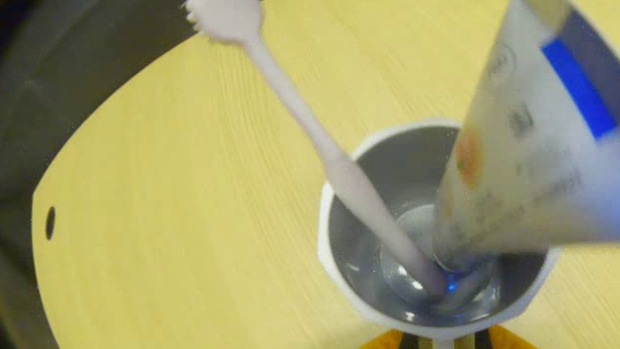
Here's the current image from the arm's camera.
[request] Need the closer of point [234, 130] and point [272, 286] to the camera.
[reply] point [272, 286]
[request] Along the viewing direction, how far away is point [413, 74], in cm?
[reply] 22.9 centimetres
[request] Q: distance between point [272, 286] and point [303, 266], in cm?
[reply] 2.8 centimetres
